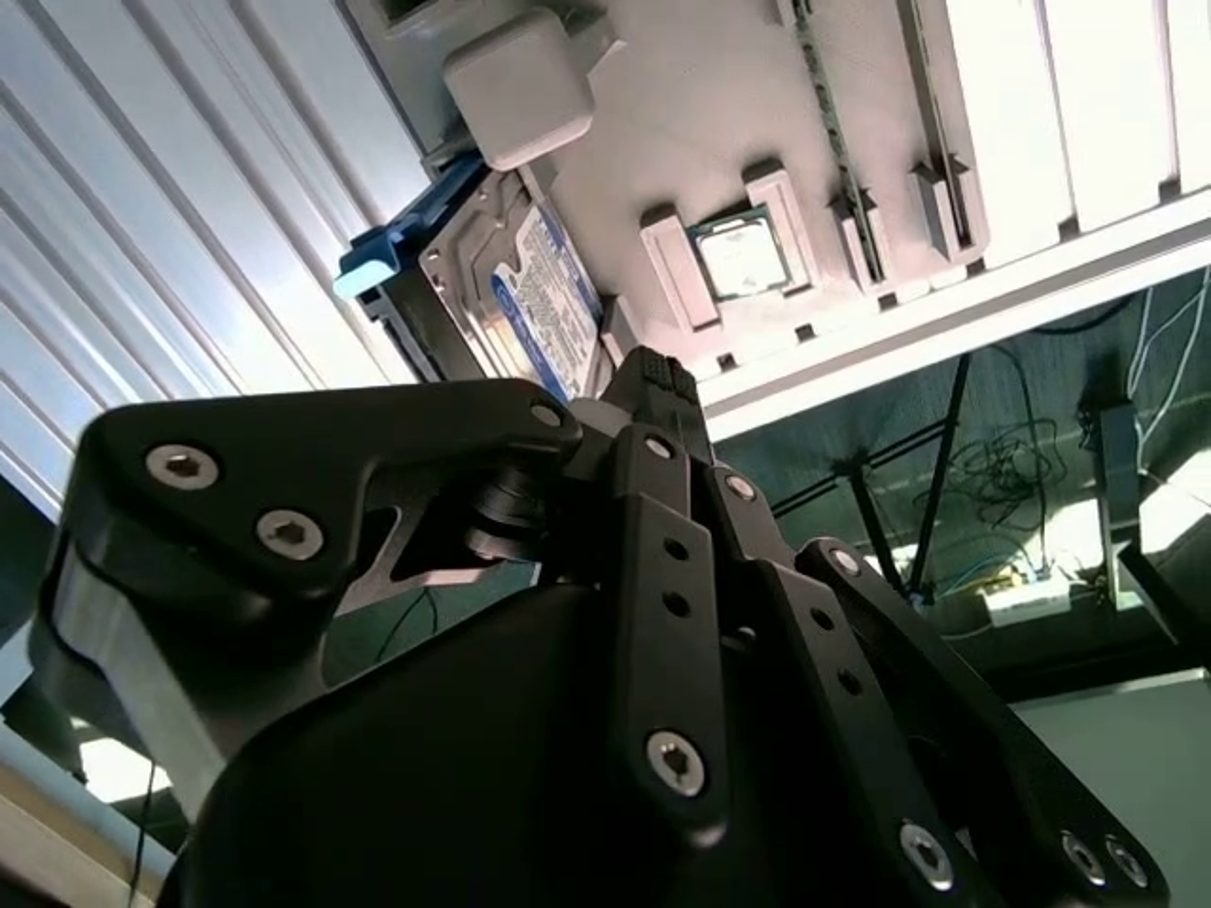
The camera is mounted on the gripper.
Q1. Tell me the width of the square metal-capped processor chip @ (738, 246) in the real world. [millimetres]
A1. I'd estimate 33 millimetres.

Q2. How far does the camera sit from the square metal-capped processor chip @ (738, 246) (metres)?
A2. The depth is 0.323 metres.

